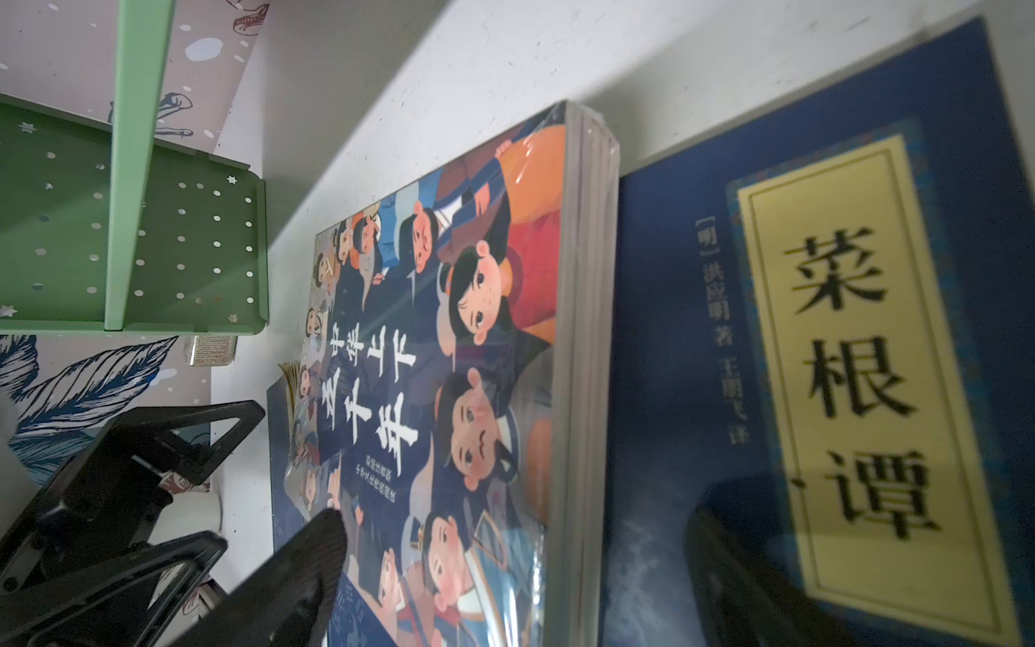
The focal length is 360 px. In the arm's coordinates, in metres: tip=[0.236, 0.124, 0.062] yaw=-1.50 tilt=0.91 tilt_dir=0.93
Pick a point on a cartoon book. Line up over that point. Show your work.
Cartoon book: at (447, 436)
Going straight down, the gripper lands at: (514, 523)
Error right in the image: about -0.033 m
Error up in the image: about 0.015 m
Image right, in the arm's axes = (cos(yaw), sin(yaw)) = (cos(-1.50), sin(-1.50)) = (0.071, -0.997)
Image up, in the arm's axes = (-sin(yaw), cos(yaw)) = (0.997, 0.071)
Move = error right * image right + error up * image up = -0.033 * (0.071, -0.997) + 0.015 * (0.997, 0.071) = (0.013, 0.034) m
New position = tip + move = (0.236, 0.124) + (0.013, 0.034) = (0.249, 0.158) m
Length of the move = sqrt(0.013^2 + 0.034^2) = 0.036 m
Lined up already (within 0.02 m)? 0.036 >= 0.02, so no
